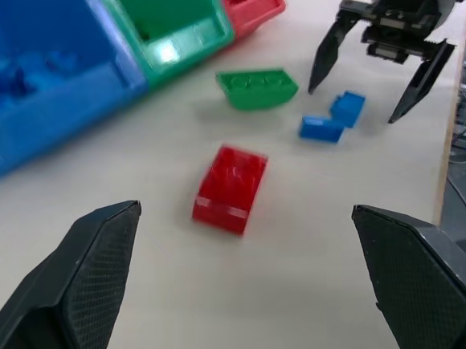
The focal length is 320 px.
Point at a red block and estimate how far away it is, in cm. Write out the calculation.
Position in the image: (229, 186)
Opposite edges: (204, 179), (255, 196)
Apparent size = √((255 − 204)² + (196 − 179)²) = 54 px
Real size ≈ 3.1 cm
Distance = focal length × real size / apparent size = 320 × 3.1 / 54 = 18.4 cm
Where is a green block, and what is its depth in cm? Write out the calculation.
Position in the image: (255, 90)
Opposite edges: (224, 91), (297, 87)
Apparent size = √((297 − 224)² + (91 − 87)²) = 73 px
Real size ≈ 5.9 cm
Distance = focal length × real size / apparent size = 320 × 5.9 / 73 = 25.9 cm
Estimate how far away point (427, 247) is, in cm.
6.8
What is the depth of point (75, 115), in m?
0.191
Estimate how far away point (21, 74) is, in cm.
21.8
